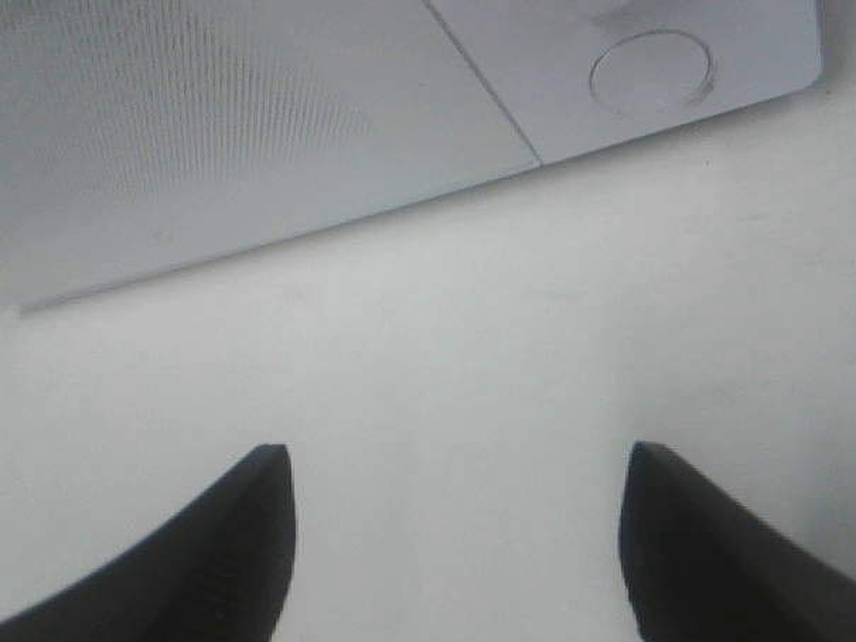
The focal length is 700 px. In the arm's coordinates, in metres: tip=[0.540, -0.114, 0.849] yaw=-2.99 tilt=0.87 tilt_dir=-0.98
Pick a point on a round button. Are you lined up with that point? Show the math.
Round button: at (651, 72)
Going straight down, the gripper lands at: (610, 546)
Gap right in the picture: about 0.035 m
Gap up in the picture: about 0.133 m
Picture right, in the arm's axes = (cos(yaw), sin(yaw)) = (cos(-2.99), sin(-2.99)) = (-0.989, -0.151)
Picture up, in the arm's axes = (-sin(yaw), cos(yaw)) = (0.151, -0.989)
Move = gap right * picture right + gap up * picture up = 0.035 * (-0.989, -0.151) + 0.133 * (0.151, -0.989) = (-0.015, -0.137) m
Goal = tip + move = (0.540, -0.114) + (-0.015, -0.137) = (0.525, -0.251) m
Distance to move = sqrt((-0.015)^2 + (-0.137)^2) = 0.138 m
Lined up (within 0.02 m)? 0.138 >= 0.02, so no
